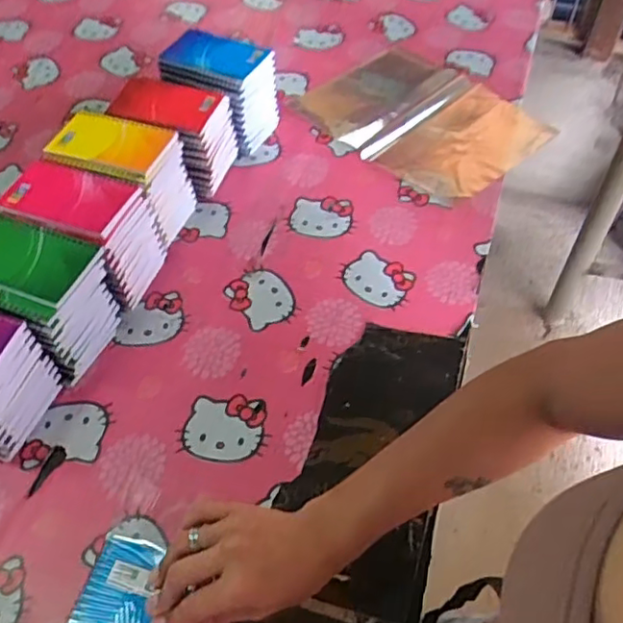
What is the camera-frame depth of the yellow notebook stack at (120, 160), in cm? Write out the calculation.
Opposite edges: (71, 118), (195, 209)
Actual size parallel to the image plane ≈ 18.7 cm
Size in pixels = sqrt((195 - 71)^2 + (209 - 118)^2) = 154 px
Focal length ≈ 640 px
Depth = focal length * actual size / size in pixels = 640 * 18.7 / 154 = 77.7 cm
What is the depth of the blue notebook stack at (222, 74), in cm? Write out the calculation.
Opposite edges: (181, 35), (276, 128)
Actual size parallel to the image plane ≈ 18.4 cm
Size in pixels = sqrt((276 - 181)^2 + (128 - 35)^2) = 133 px
Depth = focal length * actual size / size in pixels = 640 * 18.4 / 133 = 88.5 cm
